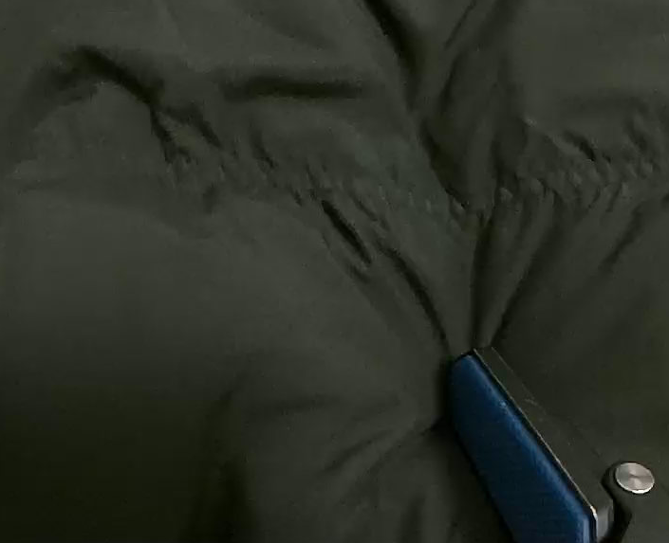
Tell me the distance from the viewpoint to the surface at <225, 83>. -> 0.116 m
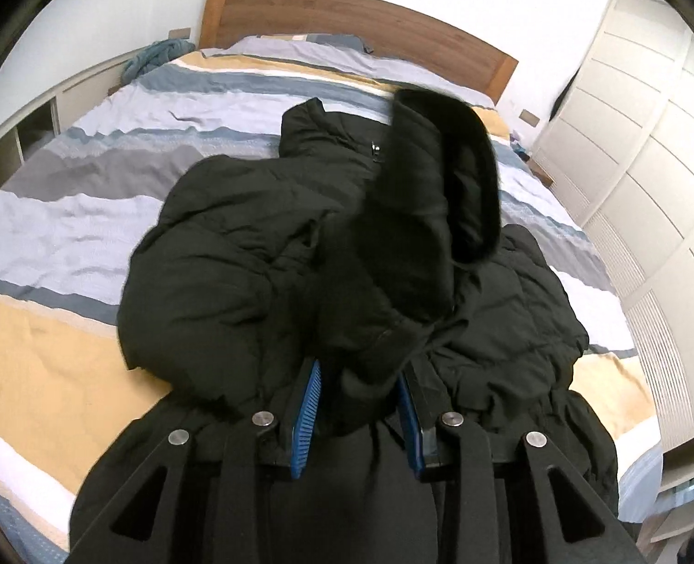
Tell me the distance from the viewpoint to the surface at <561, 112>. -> 1.264 m
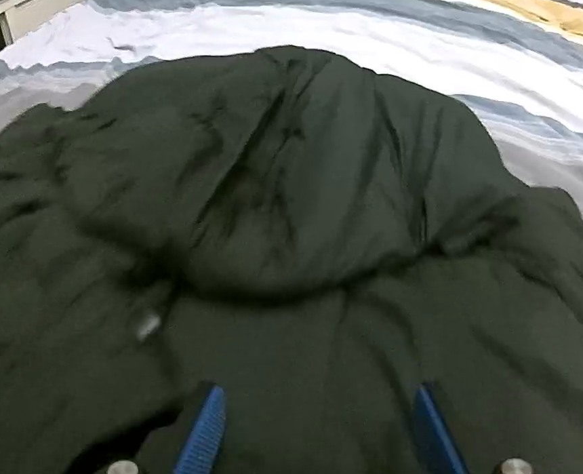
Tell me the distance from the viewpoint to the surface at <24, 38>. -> 0.759 m
